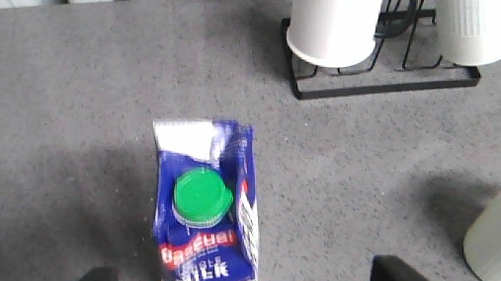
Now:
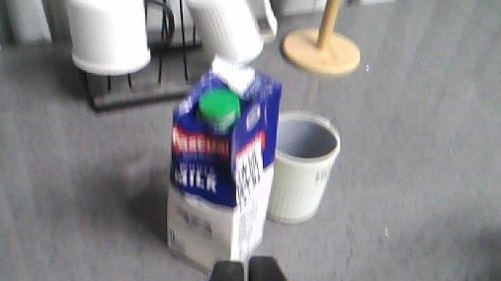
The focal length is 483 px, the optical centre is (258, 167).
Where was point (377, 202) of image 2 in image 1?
out of view
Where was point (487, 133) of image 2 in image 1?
out of view
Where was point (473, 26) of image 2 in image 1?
out of view
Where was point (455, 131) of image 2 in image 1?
out of view
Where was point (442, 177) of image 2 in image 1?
out of view
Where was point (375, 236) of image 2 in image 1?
out of view
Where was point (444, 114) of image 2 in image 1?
out of view
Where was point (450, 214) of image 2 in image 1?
out of view
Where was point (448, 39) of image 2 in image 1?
out of view
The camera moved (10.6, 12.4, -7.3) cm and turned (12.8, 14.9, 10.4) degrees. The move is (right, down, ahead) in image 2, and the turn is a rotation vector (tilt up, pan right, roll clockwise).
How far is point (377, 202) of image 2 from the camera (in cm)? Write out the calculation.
In image 1: out of view, so can't triangulate
Depth ≈ 56.1 cm
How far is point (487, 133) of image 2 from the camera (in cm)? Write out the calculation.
In image 1: out of view, so can't triangulate
Depth ≈ 66.5 cm
